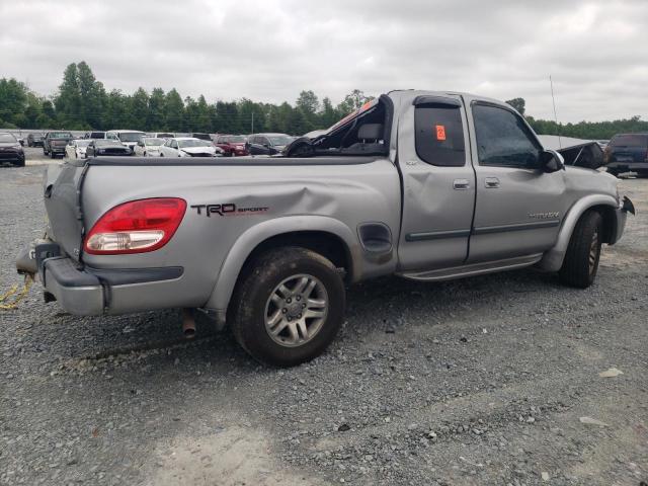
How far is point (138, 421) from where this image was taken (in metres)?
2.82

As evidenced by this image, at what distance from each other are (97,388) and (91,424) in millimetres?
416

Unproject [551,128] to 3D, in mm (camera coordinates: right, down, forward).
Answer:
(3629, -1835, 8172)

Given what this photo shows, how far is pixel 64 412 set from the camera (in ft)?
9.48

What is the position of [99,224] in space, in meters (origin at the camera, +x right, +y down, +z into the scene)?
(-1.22, -0.10, 2.77)

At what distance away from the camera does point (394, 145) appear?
394 centimetres

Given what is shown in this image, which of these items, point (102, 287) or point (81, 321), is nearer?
point (102, 287)

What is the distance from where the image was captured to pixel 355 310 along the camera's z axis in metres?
4.56

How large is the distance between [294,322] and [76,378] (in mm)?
1437

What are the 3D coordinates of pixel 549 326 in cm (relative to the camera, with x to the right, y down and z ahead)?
(186, 69, 421)

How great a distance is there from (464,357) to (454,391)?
0.52m

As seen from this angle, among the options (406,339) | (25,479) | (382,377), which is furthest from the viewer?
(406,339)

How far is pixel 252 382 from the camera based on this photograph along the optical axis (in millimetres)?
3258

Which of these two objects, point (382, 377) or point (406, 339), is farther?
point (406, 339)

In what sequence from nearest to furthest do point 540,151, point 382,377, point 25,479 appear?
point 25,479
point 382,377
point 540,151

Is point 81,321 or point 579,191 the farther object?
point 579,191

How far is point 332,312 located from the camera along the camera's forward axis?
3.49 meters

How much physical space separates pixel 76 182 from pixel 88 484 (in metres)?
1.62

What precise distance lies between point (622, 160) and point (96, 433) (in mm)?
20043

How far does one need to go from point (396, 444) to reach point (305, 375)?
0.89 meters

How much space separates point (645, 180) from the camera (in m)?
18.2

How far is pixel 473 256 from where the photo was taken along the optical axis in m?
4.32

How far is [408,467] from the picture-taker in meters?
2.44
